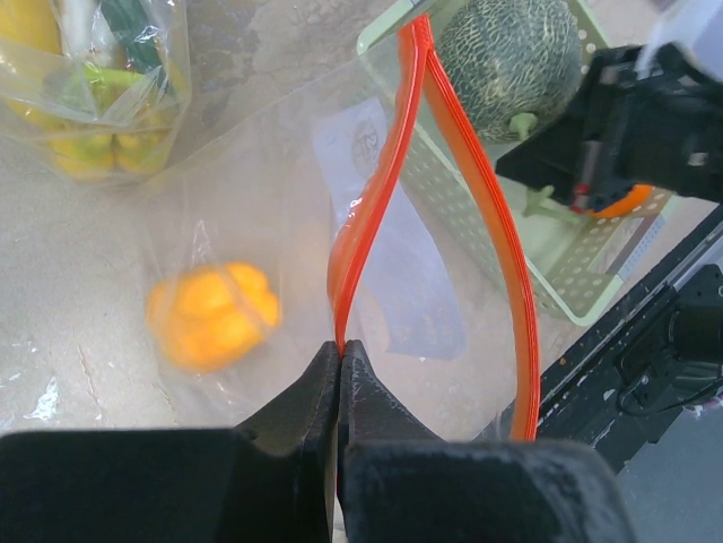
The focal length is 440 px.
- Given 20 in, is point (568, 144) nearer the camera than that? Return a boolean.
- True
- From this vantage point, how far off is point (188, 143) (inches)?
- 13.5 in.
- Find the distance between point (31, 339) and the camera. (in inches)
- 12.0 in.
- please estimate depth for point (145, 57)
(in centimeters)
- 22.1 cm.
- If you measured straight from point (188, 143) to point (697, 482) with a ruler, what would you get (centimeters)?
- 66.1 cm.
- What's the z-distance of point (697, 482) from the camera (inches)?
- 20.3 in.
